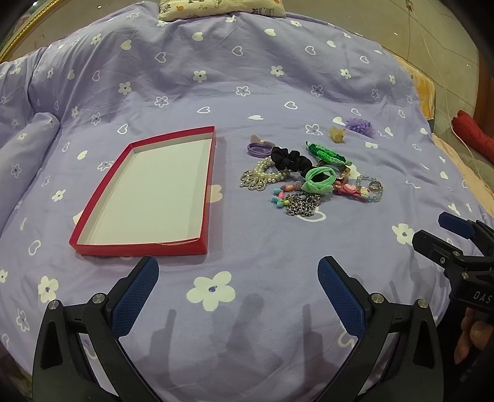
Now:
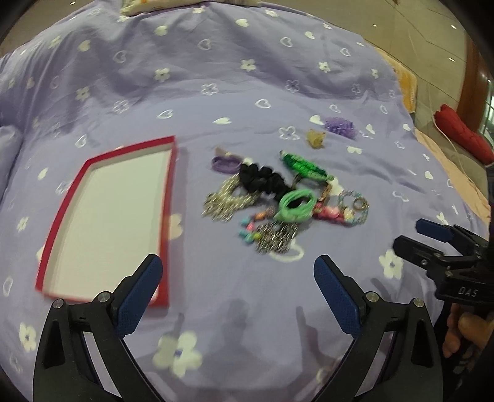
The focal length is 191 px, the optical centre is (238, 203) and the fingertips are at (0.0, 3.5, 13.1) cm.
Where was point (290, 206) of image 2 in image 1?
[315, 180]
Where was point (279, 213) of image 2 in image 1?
[305, 184]
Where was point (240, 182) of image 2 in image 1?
[272, 162]
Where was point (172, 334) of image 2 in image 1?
[207, 276]
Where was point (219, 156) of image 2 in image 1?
[255, 143]
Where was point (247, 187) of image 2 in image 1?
[277, 167]
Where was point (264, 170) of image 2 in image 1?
[293, 153]
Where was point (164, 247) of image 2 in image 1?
[206, 207]
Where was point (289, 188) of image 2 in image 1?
[313, 167]
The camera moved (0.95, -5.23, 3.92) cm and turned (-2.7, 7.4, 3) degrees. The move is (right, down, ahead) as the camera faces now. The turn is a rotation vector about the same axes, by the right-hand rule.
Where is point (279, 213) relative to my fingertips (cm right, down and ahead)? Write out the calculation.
Same point in image 1: (305, 184)
Lens distortion: small
Corrected for the turn = (305, 184) rotated by (2.7, -7.4, -3) degrees = (277, 173)
Shift in y = 173 − 213 = -40 px
Pixels from centre = 173 − 203 = -30 px
Depth = (focal length × move down − pixels from centre × move ahead) / shift = (191 × (-5.23) − (-30) × 3.92) / (-40) = (-998.93 − (-117.6)) / (-40) = -881.33 / (-40) = 22.0 cm
Right of the camera = (x − centre x) × depth / focal length = (279 − 238) × 22.0 / 191 = 4.7 cm
Down from the camera = (y − centre y) × depth / focal length = (213 − 203) × 22.0 / 191 = 1.2 cm
From the fingertips = (right, down, depth) − fingertips = (4.7, 1.2, 22.0) − (0.0, 3.5, 13.1) = (4.7, -2.3, 8.9) cm
Would the fingertips close on that exact spot? no
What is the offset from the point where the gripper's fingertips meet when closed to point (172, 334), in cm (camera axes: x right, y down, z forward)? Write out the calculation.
Same point in image 1: (207, 276)
Lens distortion: too large to triangulate
Depth ≈ 12.9 cm
Right of the camera ≈ -5.7 cm
Down from the camera ≈ 11.3 cm
From the fingertips = (right, down, depth) − fingertips = (-5.7, 11.3, 12.9) − (0.0, 3.5, 13.1) = (-5.7, 7.8, -0.2) cm
Would the fingertips close on that exact spot? no
